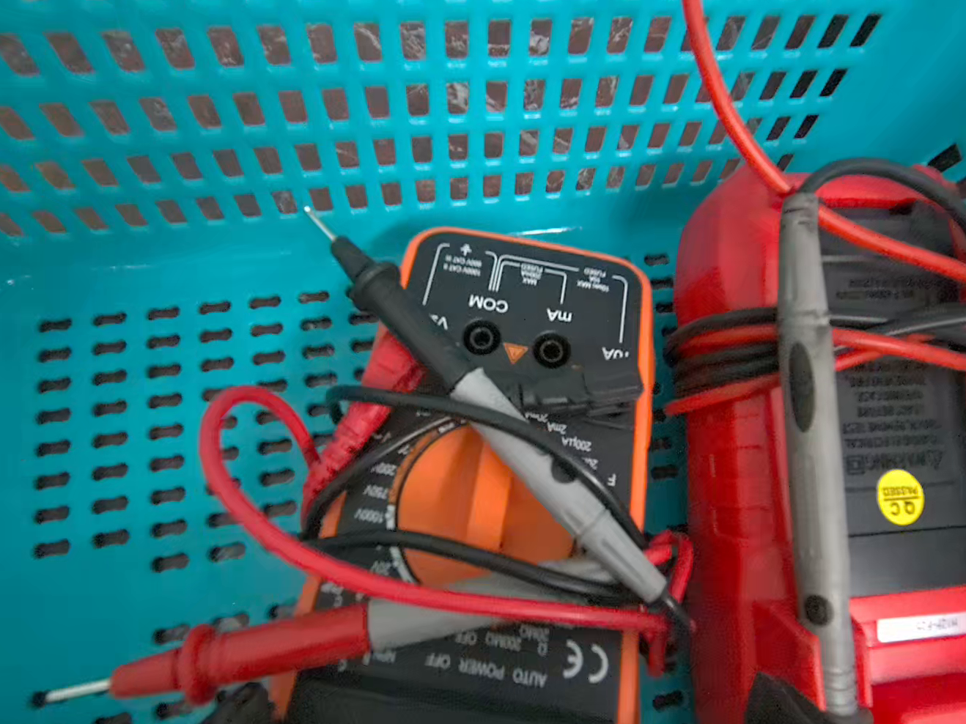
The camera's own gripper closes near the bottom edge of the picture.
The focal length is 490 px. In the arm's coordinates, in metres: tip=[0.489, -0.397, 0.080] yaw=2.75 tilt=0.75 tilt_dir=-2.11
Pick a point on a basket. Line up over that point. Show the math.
Basket: at (116, 136)
Going straight down, the gripper lands at: (507, 690)
Error right in the image ≈ -0.098 m
Error up in the image ≈ 0.120 m
Image right, in the arm's axes = (cos(yaw), sin(yaw)) = (cos(2.75), sin(2.75)) = (-0.924, 0.382)
Image up, in the arm's axes = (-sin(yaw), cos(yaw)) = (-0.382, -0.924)
Move = error right × image right + error up × image up = -0.098 × (-0.924, 0.382) + 0.120 × (-0.382, -0.924) = (0.045, -0.148) m
Target = tip + move = (0.489, -0.397) + (0.045, -0.148) = (0.534, -0.545) m
Distance to move = √(0.045² + (-0.148)²) = 0.155 m
Lined up to begin with (within 0.02 m)? 0.155 ≥ 0.02, so no
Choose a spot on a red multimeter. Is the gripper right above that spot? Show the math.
Red multimeter: at (878, 481)
Going straight down, the gripper lands at: (507, 690)
Error right in the image ≈ 0.089 m
Error up in the image ≈ 0.042 m
Image right, in the arm's axes = (cos(yaw), sin(yaw)) = (cos(2.75), sin(2.75)) = (-0.924, 0.382)
Image up, in the arm's axes = (-sin(yaw), cos(yaw)) = (-0.382, -0.924)
Move = error right × image right + error up × image up = 0.089 × (-0.924, 0.382) + 0.042 × (-0.382, -0.924) = (-0.098, -0.005) m
Target = tip + move = (0.489, -0.397) + (-0.098, -0.005) = (0.391, -0.402) m
Distance to move = √((-0.098)² + (-0.005)²) = 0.098 m
Lined up (within 0.02 m)? 0.098 ≥ 0.02, so no
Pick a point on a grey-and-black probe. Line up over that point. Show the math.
Grey-and-black probe: at (529, 462)
Going straight down, the gripper lands at: (507, 690)
Error right in the image ≈ 0.003 m
Error up in the image ≈ 0.043 m
Image right, in the arm's axes = (cos(yaw), sin(yaw)) = (cos(2.75), sin(2.75)) = (-0.924, 0.382)
Image up, in the arm's axes = (-sin(yaw), cos(yaw)) = (-0.382, -0.924)
Move = error right × image right + error up × image up = 0.003 × (-0.924, 0.382) + 0.043 × (-0.382, -0.924) = (-0.019, -0.039) m
Target = tip + move = (0.489, -0.397) + (-0.019, -0.039) = (0.470, -0.436) m
Distance to move = √((-0.019)² + (-0.039)²) = 0.043 m
Lined up to begin with (within 0.02 m)? 0.043 ≥ 0.02, so no
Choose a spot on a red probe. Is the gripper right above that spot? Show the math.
Red probe: at (237, 660)
Going straight down, the gripper lands at: (507, 690)
Error right in the image ≈ -0.051 m
Error up in the image ≈ 0.008 m
Image right, in the arm's axes = (cos(yaw), sin(yaw)) = (cos(2.75), sin(2.75)) = (-0.924, 0.382)
Image up, in the arm's axes = (-sin(yaw), cos(yaw)) = (-0.382, -0.924)
Move = error right × image right + error up × image up = -0.051 × (-0.924, 0.382) + 0.008 × (-0.382, -0.924) = (0.044, -0.027) m
Target = tip + move = (0.489, -0.397) + (0.044, -0.027) = (0.533, -0.424) m
Distance to move = √(0.044² + (-0.027)²) = 0.052 m
Lined up (within 0.02 m)? 0.052 ≥ 0.02, so no
